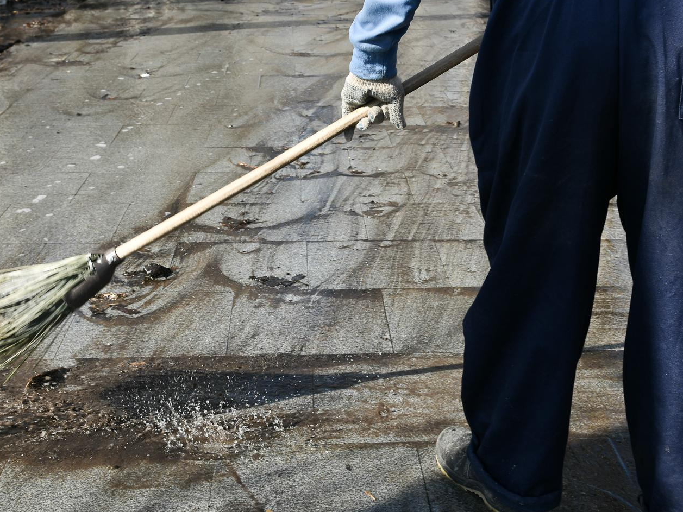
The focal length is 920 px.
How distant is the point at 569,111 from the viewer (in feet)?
6.82

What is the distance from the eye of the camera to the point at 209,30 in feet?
32.7

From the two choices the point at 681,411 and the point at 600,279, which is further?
the point at 600,279

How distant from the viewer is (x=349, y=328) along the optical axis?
360 cm

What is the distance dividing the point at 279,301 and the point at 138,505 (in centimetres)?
140

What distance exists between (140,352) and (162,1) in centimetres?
925

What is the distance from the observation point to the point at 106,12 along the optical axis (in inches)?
435

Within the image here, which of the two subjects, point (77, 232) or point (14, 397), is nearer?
point (14, 397)

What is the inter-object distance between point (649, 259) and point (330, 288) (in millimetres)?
1989

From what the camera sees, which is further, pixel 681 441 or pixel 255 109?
pixel 255 109

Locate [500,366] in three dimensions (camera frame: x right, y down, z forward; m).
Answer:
(0.41, 0.28, 2.34)

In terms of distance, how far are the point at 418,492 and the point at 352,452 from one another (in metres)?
0.29

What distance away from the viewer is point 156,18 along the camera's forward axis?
34.9 ft

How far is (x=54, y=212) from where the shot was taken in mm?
4847

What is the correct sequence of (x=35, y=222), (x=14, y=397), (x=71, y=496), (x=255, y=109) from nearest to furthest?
1. (x=71, y=496)
2. (x=14, y=397)
3. (x=35, y=222)
4. (x=255, y=109)

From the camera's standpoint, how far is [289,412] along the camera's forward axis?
3025 millimetres

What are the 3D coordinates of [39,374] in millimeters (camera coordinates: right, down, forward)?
(-1068, 421, 3297)

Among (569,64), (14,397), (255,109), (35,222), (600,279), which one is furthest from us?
(255,109)

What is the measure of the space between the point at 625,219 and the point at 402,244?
2207 mm

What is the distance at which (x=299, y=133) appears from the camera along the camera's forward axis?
6.29 meters

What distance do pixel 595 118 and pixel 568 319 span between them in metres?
0.49

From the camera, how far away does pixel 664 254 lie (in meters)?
2.08

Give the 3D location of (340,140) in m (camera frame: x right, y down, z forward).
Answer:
(0.00, -0.75, 5.99)
